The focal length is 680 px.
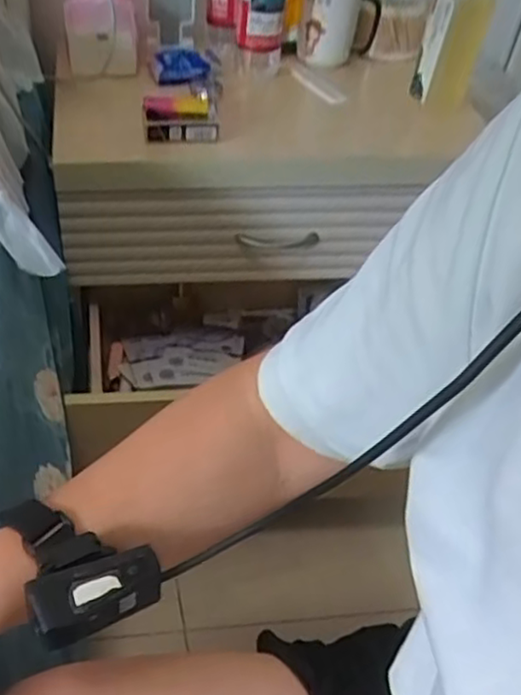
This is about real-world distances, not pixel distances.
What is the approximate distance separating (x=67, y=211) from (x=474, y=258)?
2.142 feet

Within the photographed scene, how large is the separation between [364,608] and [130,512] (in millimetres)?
696

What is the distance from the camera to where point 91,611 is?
0.302 meters

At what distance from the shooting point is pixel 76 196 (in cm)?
82.5

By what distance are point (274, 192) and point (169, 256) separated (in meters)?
0.149

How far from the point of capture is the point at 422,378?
29.8cm

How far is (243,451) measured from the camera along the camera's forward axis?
0.379 m

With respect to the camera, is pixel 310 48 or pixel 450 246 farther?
pixel 310 48

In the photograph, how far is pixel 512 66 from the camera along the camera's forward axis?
1.257 m

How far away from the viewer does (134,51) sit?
99.5 cm

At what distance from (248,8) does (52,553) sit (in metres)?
0.855

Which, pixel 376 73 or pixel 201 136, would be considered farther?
pixel 376 73

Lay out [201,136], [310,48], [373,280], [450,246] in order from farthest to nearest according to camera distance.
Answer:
[310,48] > [201,136] > [373,280] > [450,246]

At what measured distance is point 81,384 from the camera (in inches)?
38.01

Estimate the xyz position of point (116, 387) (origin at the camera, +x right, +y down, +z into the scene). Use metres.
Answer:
(-0.211, 0.061, 0.979)

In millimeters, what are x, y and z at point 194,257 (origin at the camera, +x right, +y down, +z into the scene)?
(-90, -108, 922)

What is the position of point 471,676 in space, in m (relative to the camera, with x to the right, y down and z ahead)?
(0.085, 0.132, 0.263)

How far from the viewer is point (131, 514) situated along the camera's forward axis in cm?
35.5

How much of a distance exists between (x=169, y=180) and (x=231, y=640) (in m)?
0.596

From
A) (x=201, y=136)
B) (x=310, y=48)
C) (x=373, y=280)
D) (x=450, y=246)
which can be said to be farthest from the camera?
(x=310, y=48)

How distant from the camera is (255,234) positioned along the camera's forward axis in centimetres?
92.2

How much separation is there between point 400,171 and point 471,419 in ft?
2.430
